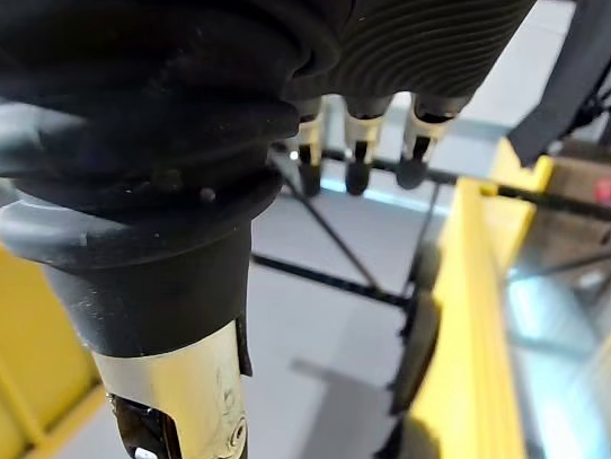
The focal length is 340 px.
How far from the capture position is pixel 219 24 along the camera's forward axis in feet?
0.169

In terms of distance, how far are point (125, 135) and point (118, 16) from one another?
0.049 feet

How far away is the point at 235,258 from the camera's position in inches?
2.83

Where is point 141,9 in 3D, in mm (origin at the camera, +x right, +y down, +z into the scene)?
(-21, -29, 45)

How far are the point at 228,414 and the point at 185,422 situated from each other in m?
0.011

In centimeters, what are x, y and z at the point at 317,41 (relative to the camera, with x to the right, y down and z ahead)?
(0.2, -3.5, 6.4)

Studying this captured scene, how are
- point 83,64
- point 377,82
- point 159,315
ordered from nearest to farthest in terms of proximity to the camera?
point 83,64 → point 159,315 → point 377,82

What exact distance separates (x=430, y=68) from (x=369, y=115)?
4.5cm

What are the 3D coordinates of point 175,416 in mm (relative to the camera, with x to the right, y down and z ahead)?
(-29, 42, 77)

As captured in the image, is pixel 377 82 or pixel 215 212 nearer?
pixel 215 212

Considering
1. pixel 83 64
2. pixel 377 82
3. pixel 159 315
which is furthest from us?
pixel 377 82

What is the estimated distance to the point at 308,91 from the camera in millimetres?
95

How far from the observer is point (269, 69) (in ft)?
0.203

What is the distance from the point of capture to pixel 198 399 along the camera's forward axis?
0.078 m

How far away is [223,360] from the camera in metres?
0.079

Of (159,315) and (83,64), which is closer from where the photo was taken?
(83,64)

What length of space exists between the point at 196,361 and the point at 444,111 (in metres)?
0.105

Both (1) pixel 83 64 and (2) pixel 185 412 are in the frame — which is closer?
(1) pixel 83 64

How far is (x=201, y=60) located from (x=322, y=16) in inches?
0.97

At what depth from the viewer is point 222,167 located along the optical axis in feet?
0.203

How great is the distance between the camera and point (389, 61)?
3.36 inches

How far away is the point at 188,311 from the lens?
6.9cm

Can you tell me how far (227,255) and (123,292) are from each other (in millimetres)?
20
